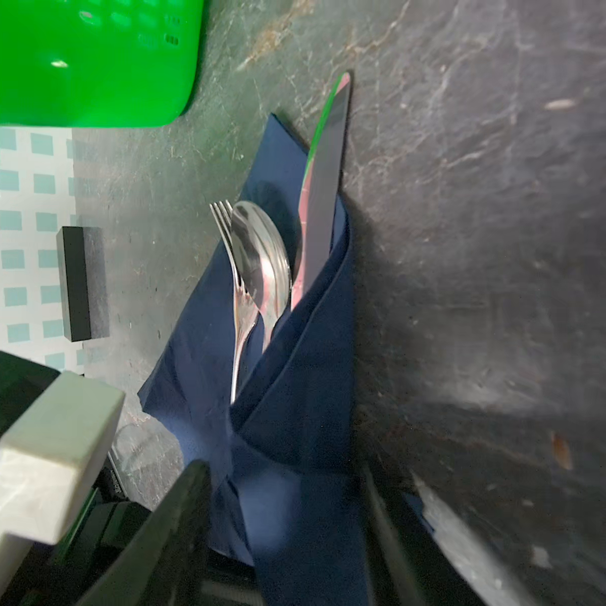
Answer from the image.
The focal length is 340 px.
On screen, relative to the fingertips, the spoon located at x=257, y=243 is higher.
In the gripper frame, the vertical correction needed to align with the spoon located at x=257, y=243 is 4.4 cm up.
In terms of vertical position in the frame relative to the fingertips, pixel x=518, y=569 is further down.
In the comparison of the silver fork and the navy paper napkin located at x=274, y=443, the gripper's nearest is the navy paper napkin.
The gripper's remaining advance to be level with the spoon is 6.3 cm.
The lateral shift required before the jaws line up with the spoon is 0.9 cm to the left.
